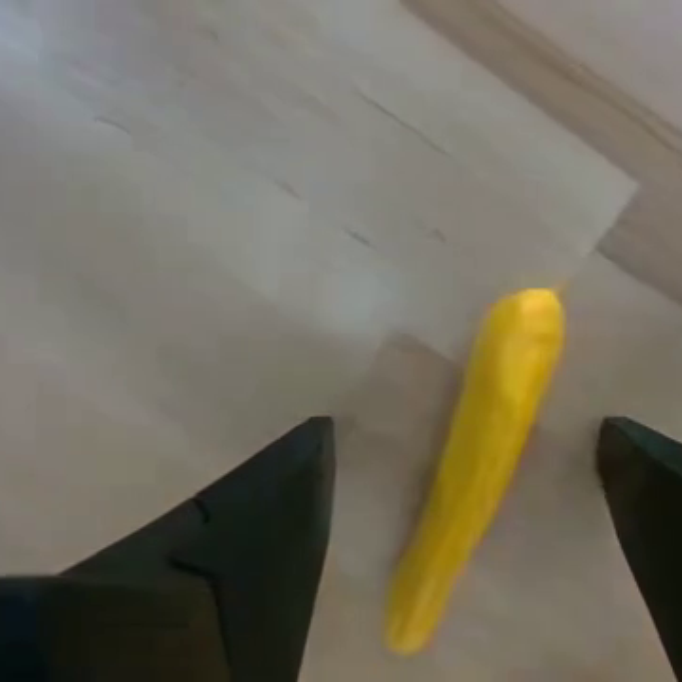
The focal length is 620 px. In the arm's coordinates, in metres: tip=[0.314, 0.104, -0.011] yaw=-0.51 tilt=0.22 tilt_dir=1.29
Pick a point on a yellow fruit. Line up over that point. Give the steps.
Yellow fruit: at (516, 351)
Going straight down, the gripper lands at: (487, 443)
Gap right in the image ≈ 0.004 m
Gap up in the image ≈ 0.019 m
Image right, in the arm's axes = (cos(yaw), sin(yaw)) = (cos(-0.51), sin(-0.51)) = (0.873, -0.488)
Image up, in the arm's axes = (-sin(yaw), cos(yaw)) = (0.488, 0.873)
Move = gap right · image right + gap up · image up = 0.004 · (0.873, -0.488) + 0.019 · (0.488, 0.873) = (0.013, 0.015) m
New position = tip + move = (0.314, 0.104) + (0.013, 0.015) = (0.327, 0.119) m
Length of the move = √(0.013² + 0.015²) = 0.01985 m
Lined up before the move (within 0.02 m)? 0.01985 < 0.02, so yes
